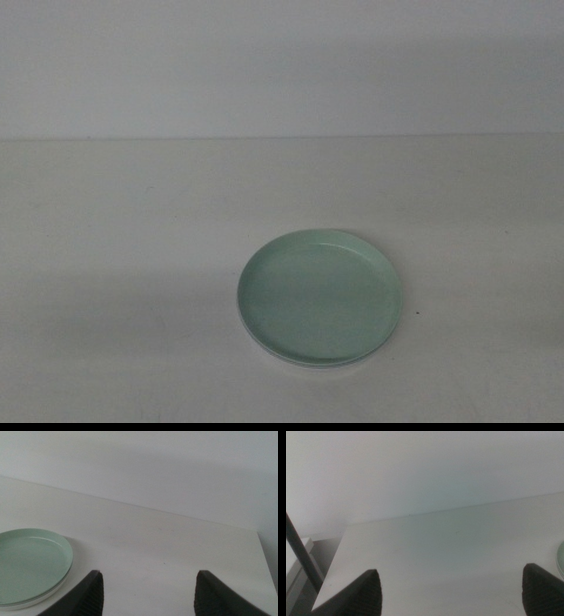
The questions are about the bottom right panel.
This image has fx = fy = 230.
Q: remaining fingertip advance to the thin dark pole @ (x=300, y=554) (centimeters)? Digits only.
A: 26.0
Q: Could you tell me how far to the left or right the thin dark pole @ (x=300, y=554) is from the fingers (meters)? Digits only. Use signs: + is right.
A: -0.256
